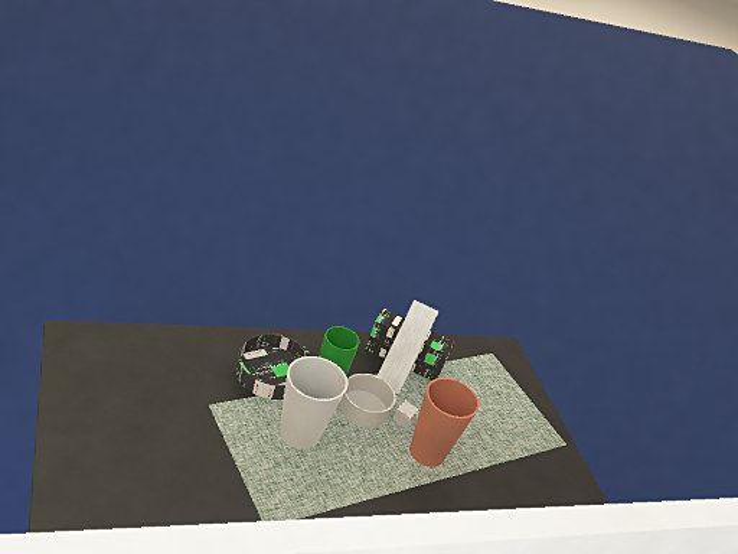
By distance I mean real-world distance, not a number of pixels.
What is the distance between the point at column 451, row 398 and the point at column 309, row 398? 0.22 metres
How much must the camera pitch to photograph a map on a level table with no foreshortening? 55 deg
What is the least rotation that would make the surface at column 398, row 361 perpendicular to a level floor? 47 deg
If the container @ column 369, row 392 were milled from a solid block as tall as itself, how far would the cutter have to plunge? 0.03 metres
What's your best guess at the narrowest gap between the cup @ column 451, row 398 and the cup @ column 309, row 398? 0.11 metres
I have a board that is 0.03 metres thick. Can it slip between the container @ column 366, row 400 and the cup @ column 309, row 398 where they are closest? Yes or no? yes
